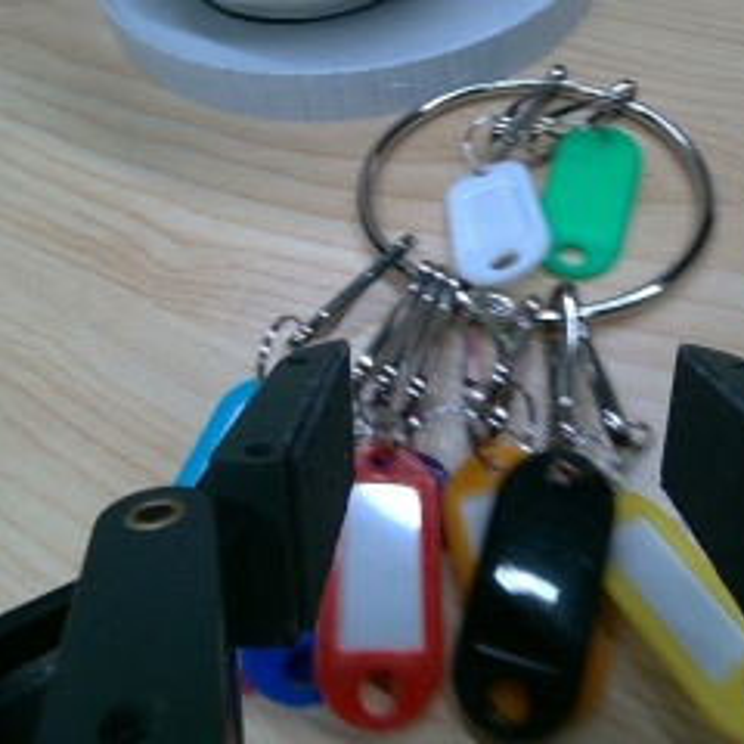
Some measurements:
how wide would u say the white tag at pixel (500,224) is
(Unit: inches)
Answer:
~0.9 inches
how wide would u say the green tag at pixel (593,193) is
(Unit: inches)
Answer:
~0.9 inches
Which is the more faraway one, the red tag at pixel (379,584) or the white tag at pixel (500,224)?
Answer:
The white tag
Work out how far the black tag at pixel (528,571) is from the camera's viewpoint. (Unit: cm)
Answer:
~11.0 centimeters
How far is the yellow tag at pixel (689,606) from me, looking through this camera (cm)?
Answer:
~11.5 centimeters
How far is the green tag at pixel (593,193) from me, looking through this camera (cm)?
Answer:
~16.6 centimeters
